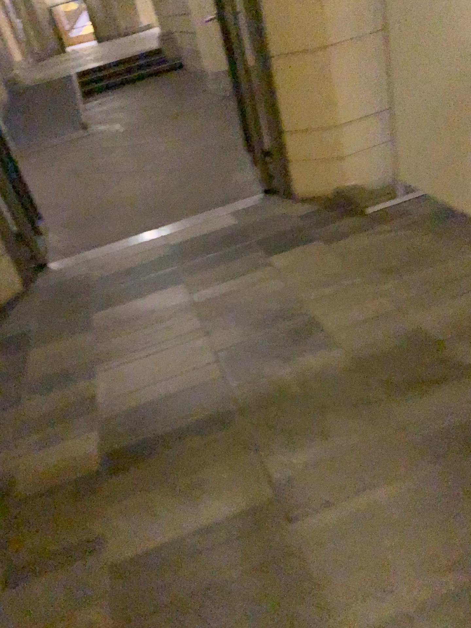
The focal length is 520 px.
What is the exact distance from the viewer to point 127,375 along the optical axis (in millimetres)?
2141

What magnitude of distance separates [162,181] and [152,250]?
4.37 ft

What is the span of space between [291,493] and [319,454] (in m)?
0.16

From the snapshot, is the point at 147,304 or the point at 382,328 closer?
the point at 382,328

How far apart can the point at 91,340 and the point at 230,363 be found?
2.52 feet

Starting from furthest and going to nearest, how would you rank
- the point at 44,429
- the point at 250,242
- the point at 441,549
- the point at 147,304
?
1. the point at 250,242
2. the point at 147,304
3. the point at 44,429
4. the point at 441,549

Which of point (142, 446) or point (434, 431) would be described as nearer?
point (434, 431)

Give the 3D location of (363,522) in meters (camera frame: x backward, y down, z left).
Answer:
(-1.35, 0.56, -0.33)

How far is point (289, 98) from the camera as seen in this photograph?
2.99 metres

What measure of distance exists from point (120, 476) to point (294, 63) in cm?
232

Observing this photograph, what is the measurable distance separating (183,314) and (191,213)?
51.4 inches

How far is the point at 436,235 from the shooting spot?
8.17ft

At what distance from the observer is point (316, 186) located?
127 inches

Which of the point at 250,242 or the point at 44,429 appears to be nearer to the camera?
the point at 44,429

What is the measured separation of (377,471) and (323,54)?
2245 mm

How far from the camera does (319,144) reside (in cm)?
306

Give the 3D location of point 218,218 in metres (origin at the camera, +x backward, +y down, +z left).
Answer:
(-3.37, -0.58, 0.10)

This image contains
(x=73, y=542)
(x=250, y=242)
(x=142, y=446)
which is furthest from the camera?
(x=250, y=242)

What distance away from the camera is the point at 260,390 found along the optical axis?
1.88m

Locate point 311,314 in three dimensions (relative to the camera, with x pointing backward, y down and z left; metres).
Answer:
(-2.20, 0.03, -0.33)

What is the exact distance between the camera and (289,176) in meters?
3.27

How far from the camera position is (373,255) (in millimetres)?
2498

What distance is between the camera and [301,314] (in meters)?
2.22
